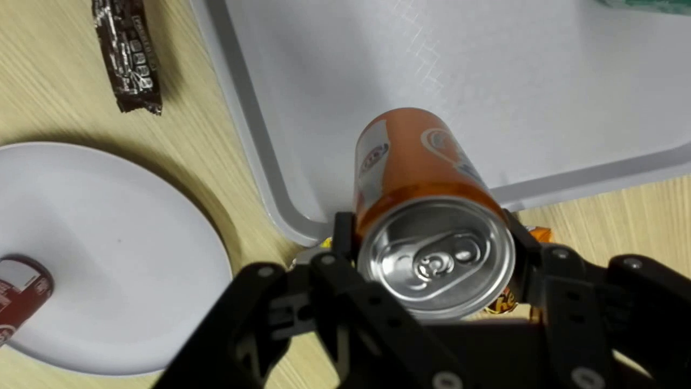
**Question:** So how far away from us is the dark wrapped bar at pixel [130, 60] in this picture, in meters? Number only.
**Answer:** 0.274

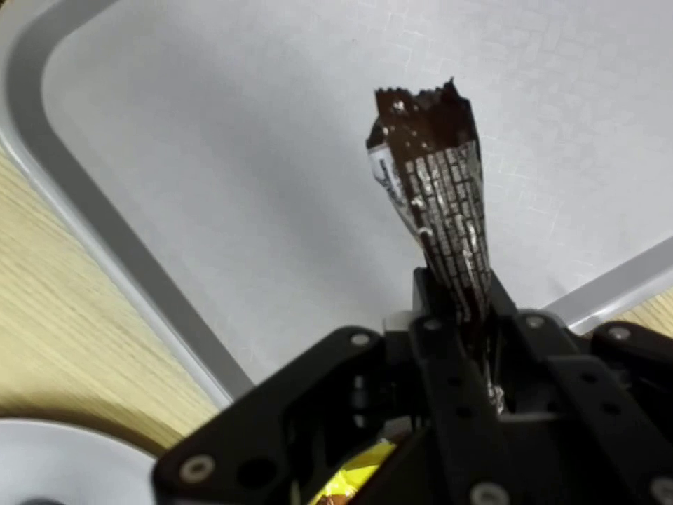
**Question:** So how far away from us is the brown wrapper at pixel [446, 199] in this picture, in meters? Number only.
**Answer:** 0.138

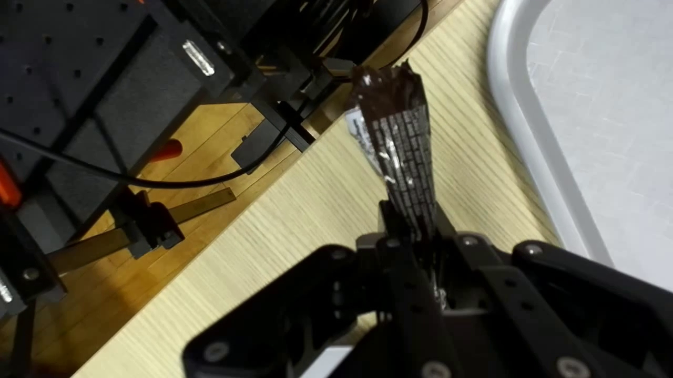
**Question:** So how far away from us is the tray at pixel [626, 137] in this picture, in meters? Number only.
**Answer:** 0.194

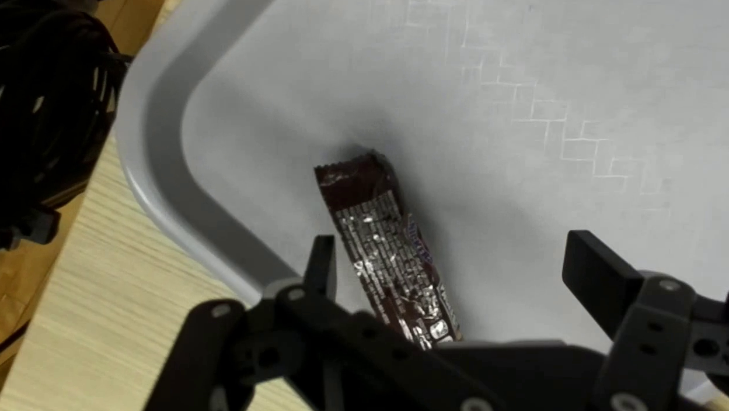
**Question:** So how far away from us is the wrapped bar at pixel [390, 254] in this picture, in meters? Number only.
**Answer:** 0.178

